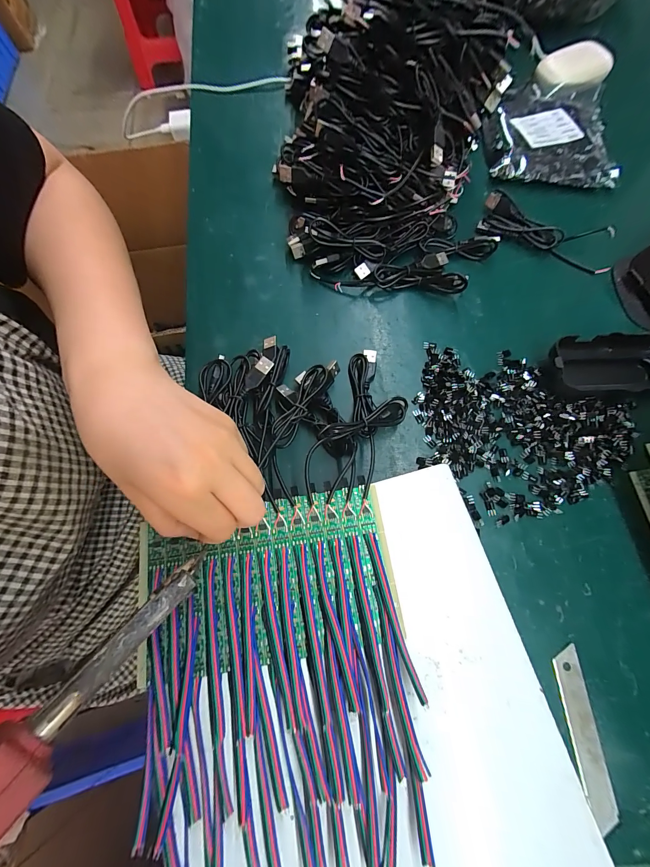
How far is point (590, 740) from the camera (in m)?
0.215
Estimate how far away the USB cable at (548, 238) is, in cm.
34.1
